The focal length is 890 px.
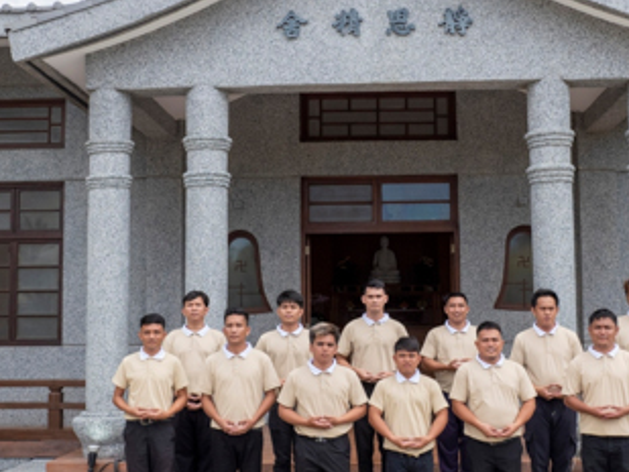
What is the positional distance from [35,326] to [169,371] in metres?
4.23

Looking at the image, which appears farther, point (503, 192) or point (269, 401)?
point (503, 192)

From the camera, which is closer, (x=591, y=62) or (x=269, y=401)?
(x=269, y=401)

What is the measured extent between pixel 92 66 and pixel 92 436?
9.44ft

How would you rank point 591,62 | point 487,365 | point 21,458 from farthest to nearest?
point 21,458 > point 591,62 > point 487,365

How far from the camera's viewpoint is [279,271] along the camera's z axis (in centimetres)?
919

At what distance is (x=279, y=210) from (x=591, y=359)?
4574 millimetres

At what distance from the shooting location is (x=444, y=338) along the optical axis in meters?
5.97

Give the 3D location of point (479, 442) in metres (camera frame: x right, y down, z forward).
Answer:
(0.95, 1.19, 5.09)

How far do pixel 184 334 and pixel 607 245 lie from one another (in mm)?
4915

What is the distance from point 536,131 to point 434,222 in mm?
2544

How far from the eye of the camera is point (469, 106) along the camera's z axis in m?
9.14

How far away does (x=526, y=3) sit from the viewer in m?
6.76

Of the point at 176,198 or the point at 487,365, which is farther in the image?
the point at 176,198

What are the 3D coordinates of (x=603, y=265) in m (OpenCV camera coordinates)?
(2.95, 0.30, 8.90)

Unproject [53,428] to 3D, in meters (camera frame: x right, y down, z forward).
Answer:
(-2.33, 1.73, 8.07)

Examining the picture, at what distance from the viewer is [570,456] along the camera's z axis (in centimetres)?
580

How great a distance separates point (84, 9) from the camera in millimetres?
6829

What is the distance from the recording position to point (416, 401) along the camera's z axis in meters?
5.13

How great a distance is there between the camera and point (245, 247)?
9.28 meters

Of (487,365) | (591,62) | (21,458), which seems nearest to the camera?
(487,365)

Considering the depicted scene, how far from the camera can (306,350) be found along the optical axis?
230 inches

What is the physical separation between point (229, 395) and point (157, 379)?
45 cm
